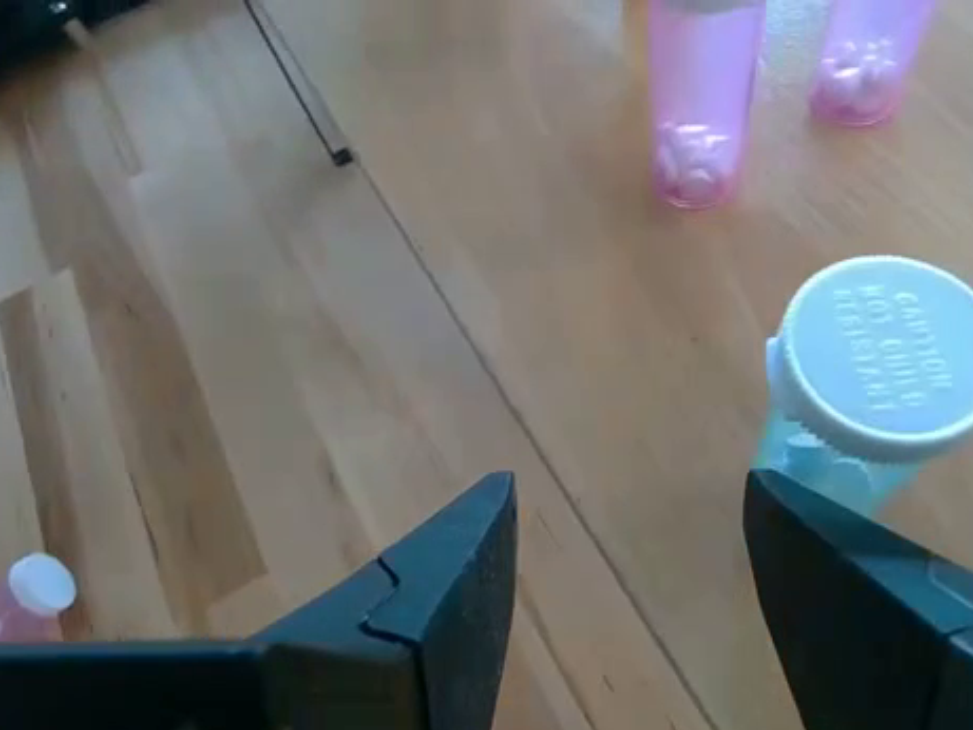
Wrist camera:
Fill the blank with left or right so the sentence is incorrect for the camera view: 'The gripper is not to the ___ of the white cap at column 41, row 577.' right
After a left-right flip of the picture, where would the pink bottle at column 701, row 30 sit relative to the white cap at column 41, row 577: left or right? left
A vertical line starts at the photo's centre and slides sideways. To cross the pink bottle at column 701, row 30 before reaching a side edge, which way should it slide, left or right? right
